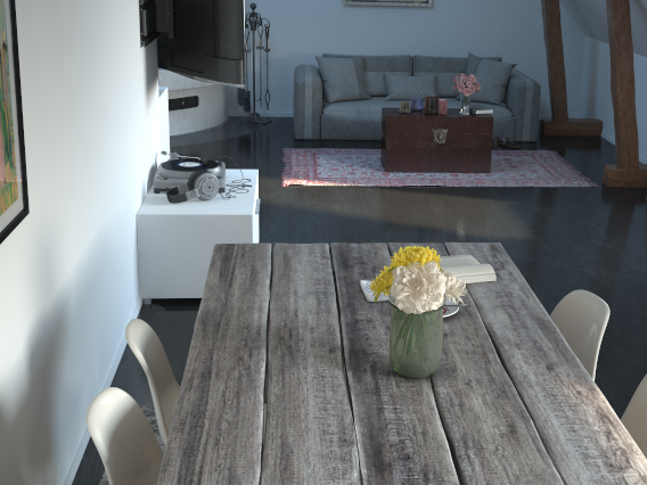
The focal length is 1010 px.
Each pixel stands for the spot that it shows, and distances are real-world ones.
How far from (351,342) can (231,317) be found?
42 cm

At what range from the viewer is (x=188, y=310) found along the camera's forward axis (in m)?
5.46

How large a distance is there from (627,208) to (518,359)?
502 cm

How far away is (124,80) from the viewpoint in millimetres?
5007

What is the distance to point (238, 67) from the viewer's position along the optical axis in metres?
5.70

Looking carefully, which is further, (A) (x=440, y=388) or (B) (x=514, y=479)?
(A) (x=440, y=388)

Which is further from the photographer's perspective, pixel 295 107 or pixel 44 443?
pixel 295 107

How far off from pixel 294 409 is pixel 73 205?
1.60m

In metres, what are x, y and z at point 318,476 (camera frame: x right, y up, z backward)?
(-0.01, -0.52, -2.28)

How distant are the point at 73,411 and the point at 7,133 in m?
1.36

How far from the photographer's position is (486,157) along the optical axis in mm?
8621

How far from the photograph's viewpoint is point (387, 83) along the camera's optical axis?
33.7 feet

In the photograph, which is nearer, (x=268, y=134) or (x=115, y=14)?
(x=115, y=14)

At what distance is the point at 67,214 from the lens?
12.3 ft

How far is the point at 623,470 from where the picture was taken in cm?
229

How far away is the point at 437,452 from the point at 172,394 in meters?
1.22

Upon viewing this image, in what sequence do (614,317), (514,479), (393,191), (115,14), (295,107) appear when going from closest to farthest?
(514,479), (115,14), (614,317), (393,191), (295,107)

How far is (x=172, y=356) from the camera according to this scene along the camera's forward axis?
4.87 meters

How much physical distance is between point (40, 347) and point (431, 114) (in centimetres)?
577

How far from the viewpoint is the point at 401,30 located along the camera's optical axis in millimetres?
10899

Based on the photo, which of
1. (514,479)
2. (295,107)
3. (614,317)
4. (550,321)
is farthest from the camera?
(295,107)

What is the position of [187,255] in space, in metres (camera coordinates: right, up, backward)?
(-0.72, -0.07, -5.46)

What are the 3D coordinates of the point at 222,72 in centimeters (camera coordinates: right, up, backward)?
(-57, 96, -576)
